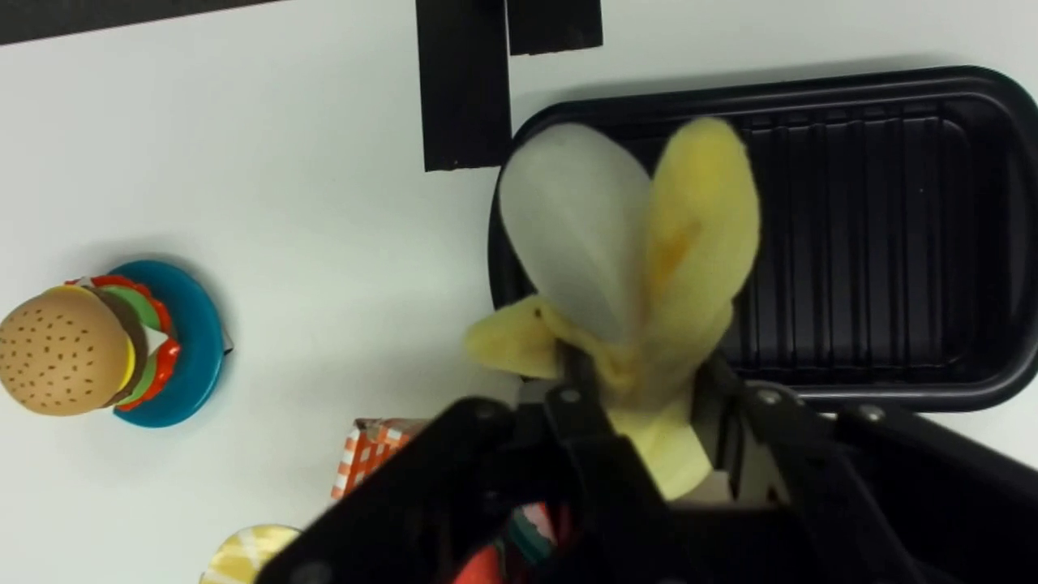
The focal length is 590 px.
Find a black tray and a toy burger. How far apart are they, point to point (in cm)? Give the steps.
Black tray: pixel (888, 301), depth ~ 28.9 cm
Toy burger: pixel (113, 339), depth ~ 30.7 cm
Difference across the image ~ 38.9 cm
Depth difference = 30.7 - 28.9 = 1.8 cm
Straight-line distance = sqrt(difference across the image**2 + depth difference**2) = sqrt(38.9**2 + 1.8**2) = 38.9 cm
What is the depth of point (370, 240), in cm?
33.7
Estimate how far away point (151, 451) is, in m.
0.365
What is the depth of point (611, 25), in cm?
30.9
